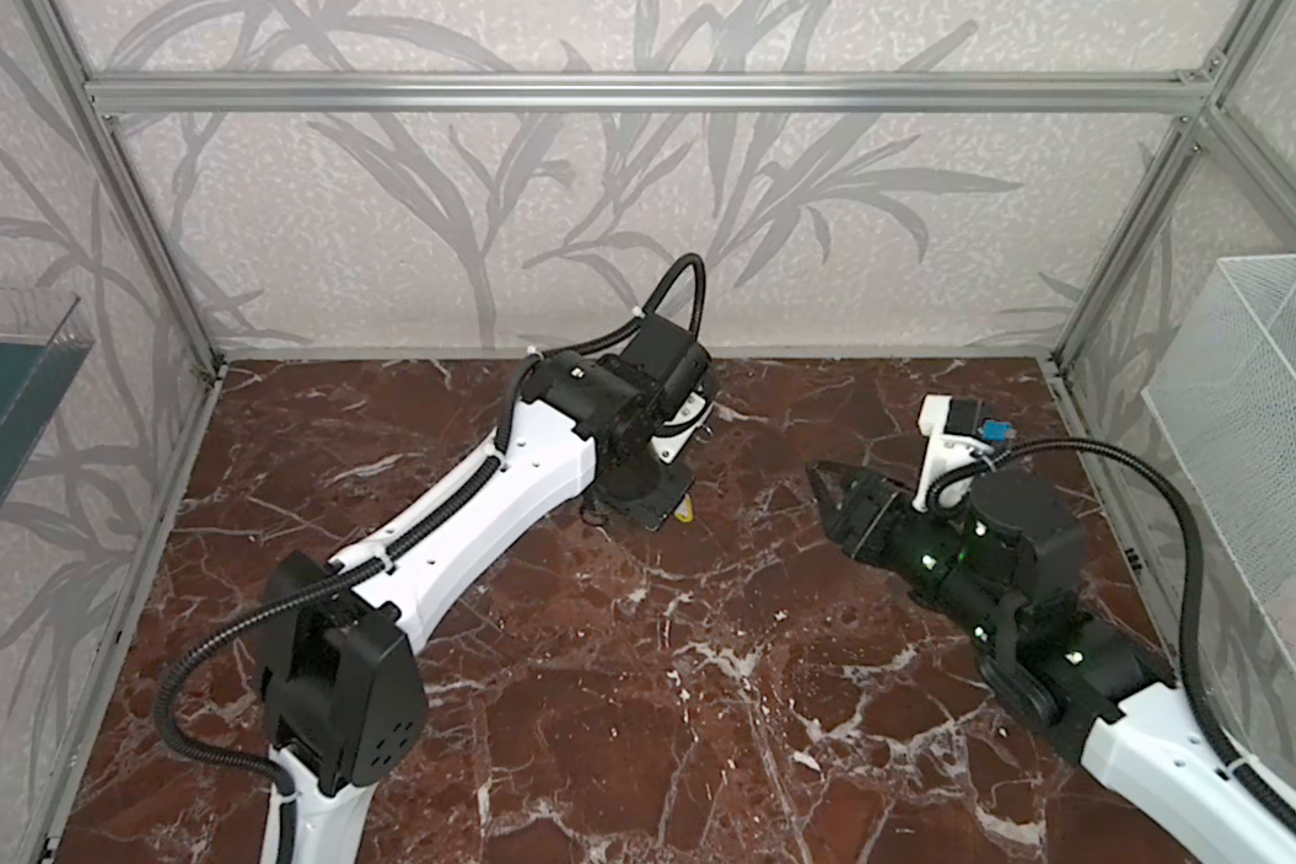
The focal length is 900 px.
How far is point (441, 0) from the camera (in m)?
0.908
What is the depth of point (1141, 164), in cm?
106.1
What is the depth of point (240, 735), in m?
0.907
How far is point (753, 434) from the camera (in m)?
1.164
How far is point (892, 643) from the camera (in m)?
0.977
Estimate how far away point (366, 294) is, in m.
1.204
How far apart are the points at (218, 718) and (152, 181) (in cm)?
61.4
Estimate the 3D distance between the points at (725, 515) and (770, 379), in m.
0.237
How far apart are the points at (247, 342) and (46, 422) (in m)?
0.528
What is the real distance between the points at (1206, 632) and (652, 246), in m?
0.781
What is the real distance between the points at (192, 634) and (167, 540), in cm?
13.9
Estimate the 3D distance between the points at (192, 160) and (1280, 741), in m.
1.321
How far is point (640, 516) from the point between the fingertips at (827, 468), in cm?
16.4
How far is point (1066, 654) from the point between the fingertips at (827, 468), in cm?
25.1
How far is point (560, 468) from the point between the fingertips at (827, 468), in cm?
28.6
